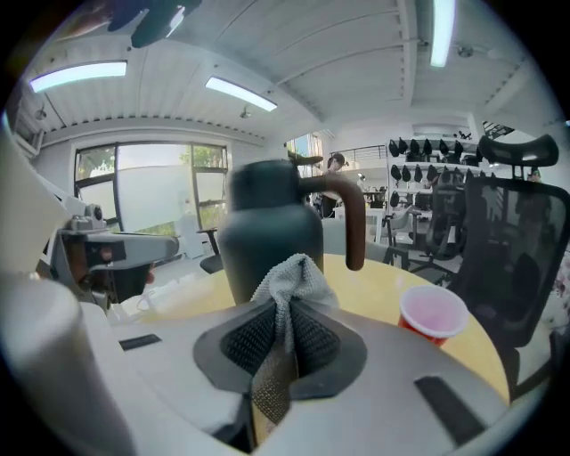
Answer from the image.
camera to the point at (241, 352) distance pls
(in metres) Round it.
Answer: It's 0.07 metres away.
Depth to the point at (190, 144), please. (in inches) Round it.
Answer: It's 97 inches away.
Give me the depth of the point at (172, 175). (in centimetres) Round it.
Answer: I'd say 233 centimetres.
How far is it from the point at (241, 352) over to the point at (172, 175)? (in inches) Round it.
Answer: Estimated: 141 inches.
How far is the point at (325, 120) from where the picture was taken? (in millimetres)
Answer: The depth is 2558 millimetres.
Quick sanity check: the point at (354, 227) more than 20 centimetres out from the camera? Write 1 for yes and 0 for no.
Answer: 0
